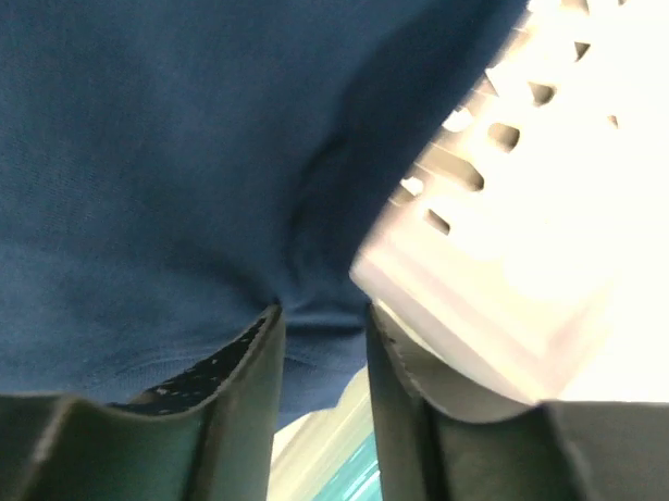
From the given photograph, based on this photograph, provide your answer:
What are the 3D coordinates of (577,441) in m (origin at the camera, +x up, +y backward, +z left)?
(-0.014, -0.031, -0.018)

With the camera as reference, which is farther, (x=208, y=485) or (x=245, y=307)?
(x=245, y=307)

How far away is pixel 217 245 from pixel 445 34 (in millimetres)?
81

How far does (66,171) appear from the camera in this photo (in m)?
0.087

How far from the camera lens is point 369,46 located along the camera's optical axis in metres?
0.108

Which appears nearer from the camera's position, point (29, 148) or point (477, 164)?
point (29, 148)

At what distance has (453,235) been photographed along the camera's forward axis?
0.106 metres

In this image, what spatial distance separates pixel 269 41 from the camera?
0.096 m

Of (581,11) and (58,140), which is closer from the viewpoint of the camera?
(58,140)

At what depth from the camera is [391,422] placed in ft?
0.308

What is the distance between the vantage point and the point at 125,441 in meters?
0.043

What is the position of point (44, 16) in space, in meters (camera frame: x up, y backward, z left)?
(0.040, -0.073, 0.050)

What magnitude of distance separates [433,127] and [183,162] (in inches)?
2.48

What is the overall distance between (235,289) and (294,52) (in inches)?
2.61

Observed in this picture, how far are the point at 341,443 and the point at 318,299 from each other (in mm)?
137

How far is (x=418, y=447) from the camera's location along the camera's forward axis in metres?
0.065

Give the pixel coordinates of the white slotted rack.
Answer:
(498, 262)

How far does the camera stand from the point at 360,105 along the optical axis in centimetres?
11.4
